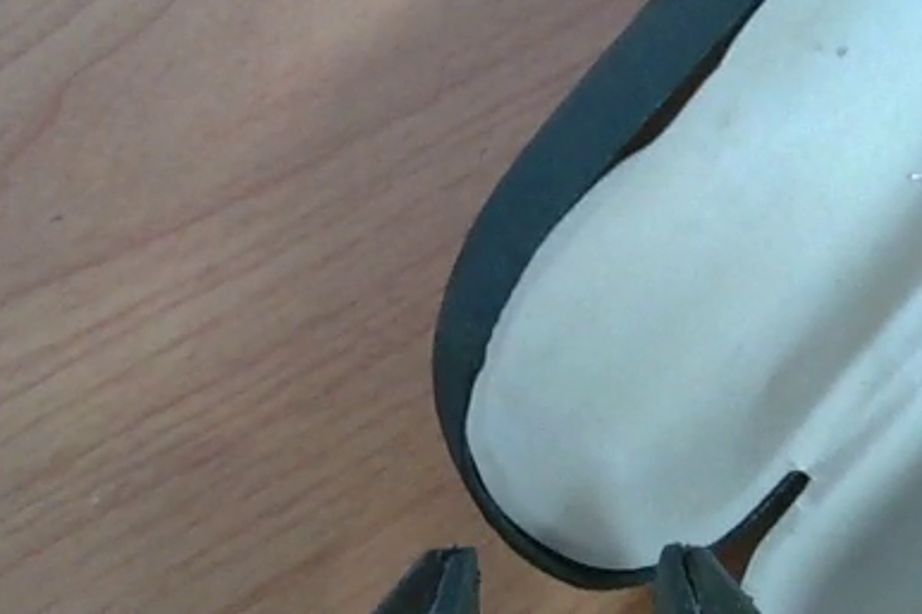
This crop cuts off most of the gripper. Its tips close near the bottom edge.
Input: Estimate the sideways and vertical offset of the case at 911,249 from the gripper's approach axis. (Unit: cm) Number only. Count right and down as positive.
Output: [4.4, -2.3]
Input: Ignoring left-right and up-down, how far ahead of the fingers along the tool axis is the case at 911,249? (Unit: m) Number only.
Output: 0.037
